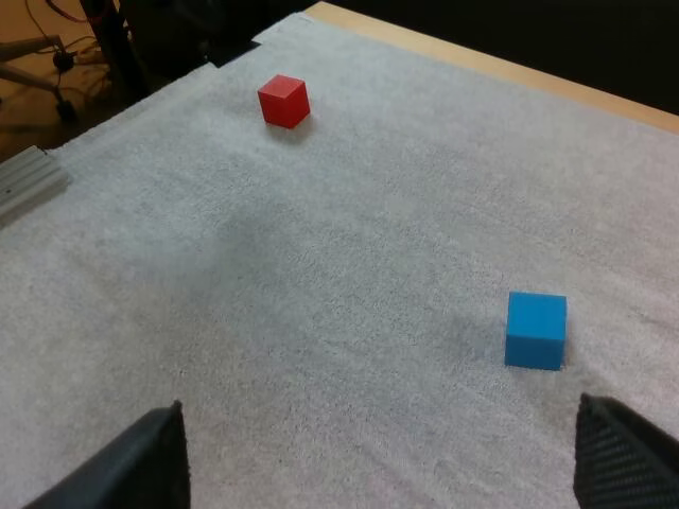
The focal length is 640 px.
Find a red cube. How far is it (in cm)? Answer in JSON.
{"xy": [283, 100], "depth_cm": 70.1}
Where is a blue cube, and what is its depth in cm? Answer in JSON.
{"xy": [535, 331], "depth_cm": 45.8}
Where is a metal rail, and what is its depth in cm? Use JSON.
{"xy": [27, 177], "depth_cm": 69.3}
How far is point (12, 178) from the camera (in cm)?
69.5
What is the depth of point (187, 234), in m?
0.626
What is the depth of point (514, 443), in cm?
44.1
